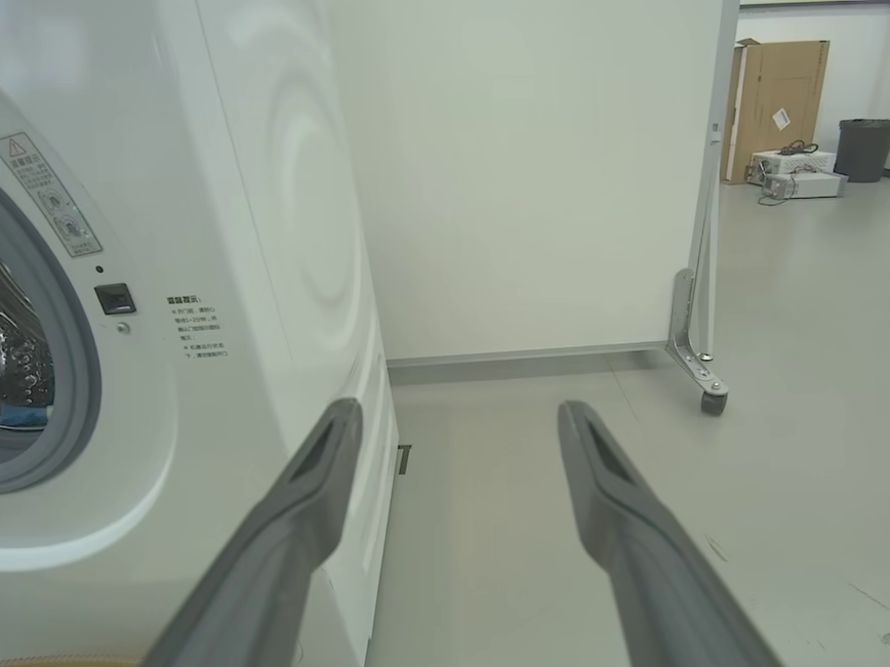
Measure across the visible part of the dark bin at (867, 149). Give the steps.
Physical size: about 22.7 cm
Edges: (838, 146), (888, 152)
Size in the image = sqrt((888 - 838)^2 + (152 - 146)^2) = 50 px
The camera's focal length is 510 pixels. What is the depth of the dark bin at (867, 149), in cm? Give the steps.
Depth = focal length * physical size / size in the image = 510 * 22.7 / 50 = 231.5 cm
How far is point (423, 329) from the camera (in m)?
0.97
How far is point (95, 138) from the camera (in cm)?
26.4
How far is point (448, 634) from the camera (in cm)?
57.3
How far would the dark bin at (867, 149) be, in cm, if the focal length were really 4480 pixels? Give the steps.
Depth = focal length * physical size / size in the image = 4480 * 22.7 / 50 = 2033.9 cm
